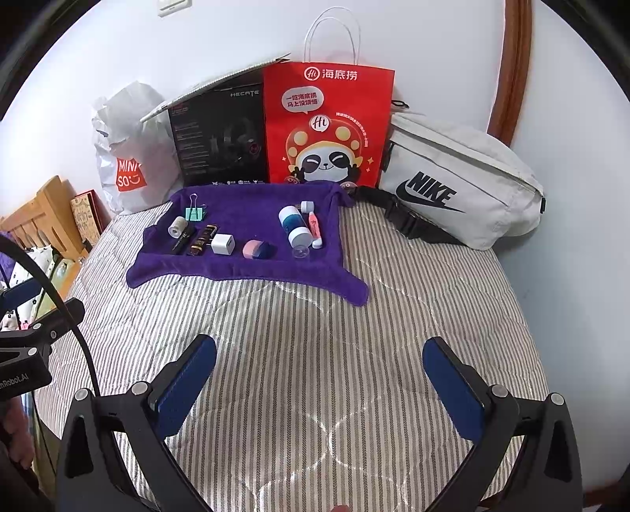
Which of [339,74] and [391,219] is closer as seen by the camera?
[339,74]

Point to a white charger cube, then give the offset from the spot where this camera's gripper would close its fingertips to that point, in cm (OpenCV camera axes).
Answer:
[223,243], offset (-15.0, -7.4, 22.4)

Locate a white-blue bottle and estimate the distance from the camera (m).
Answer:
[294, 226], 0.371 m

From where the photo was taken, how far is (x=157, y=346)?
266 millimetres

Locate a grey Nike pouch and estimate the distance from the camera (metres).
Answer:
(456, 184), 0.359 metres

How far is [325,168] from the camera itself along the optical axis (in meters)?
0.453

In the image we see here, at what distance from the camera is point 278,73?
312mm

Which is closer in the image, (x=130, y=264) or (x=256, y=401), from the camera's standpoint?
(x=256, y=401)

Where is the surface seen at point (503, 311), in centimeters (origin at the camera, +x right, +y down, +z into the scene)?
(30.7, 7.3, 31.6)

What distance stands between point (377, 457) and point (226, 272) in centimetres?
30.7

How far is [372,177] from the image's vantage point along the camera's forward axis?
47.5cm

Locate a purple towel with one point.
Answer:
(244, 268)

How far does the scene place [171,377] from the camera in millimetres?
68

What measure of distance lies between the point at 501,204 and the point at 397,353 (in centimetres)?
30.5

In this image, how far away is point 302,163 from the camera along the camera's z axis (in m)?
0.444

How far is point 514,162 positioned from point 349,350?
0.398 m

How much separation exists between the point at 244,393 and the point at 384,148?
1.566 ft

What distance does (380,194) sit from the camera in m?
0.464

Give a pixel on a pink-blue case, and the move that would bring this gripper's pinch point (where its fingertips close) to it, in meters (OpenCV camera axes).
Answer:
(257, 250), offset (-0.094, -0.062, 0.224)

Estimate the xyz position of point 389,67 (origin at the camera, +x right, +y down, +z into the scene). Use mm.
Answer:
(148, -425, 368)

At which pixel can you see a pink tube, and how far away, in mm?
(315, 227), 400 mm

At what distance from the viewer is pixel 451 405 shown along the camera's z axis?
2.86 inches

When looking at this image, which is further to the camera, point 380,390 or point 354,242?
point 354,242
